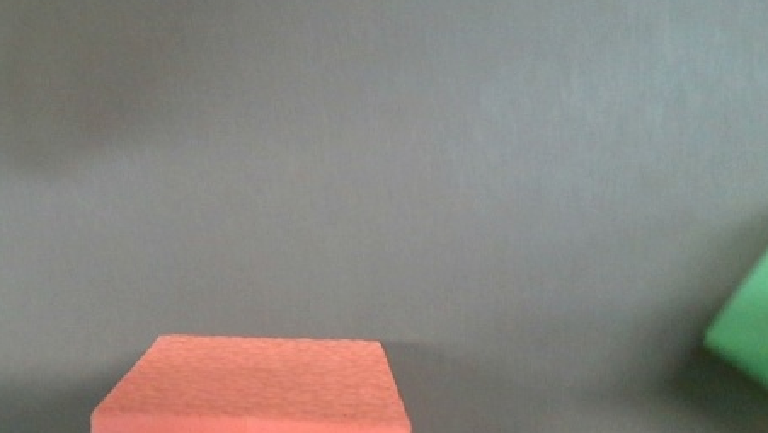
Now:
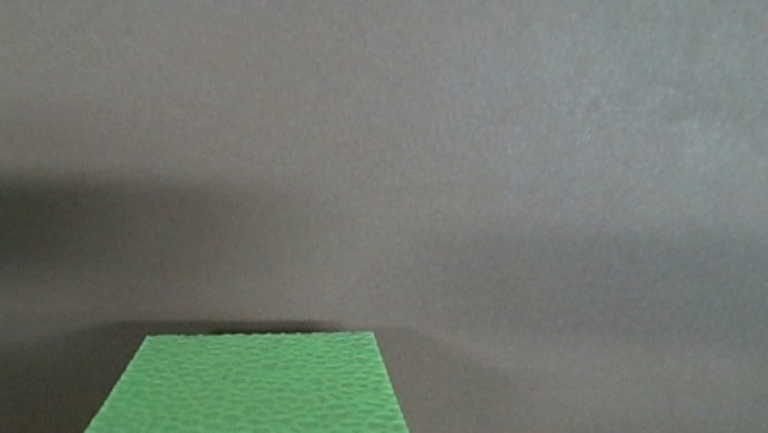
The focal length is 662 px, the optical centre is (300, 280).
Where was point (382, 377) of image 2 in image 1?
moved
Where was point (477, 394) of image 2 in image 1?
out of view
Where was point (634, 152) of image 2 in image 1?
out of view
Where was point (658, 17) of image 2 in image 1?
out of view
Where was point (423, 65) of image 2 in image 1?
out of view
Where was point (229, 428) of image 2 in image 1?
moved
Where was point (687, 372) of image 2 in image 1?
out of view
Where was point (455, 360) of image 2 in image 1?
out of view
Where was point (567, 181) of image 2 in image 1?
out of view
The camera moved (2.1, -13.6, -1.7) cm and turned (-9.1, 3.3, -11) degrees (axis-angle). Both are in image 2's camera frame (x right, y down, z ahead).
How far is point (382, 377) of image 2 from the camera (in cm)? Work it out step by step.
Match in image 1: it moved, so can't triangulate
Estimated depth ≈ 13.9 cm
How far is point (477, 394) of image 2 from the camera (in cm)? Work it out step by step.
Match in image 1: out of view, so can't triangulate
Estimated depth ≈ 20.1 cm
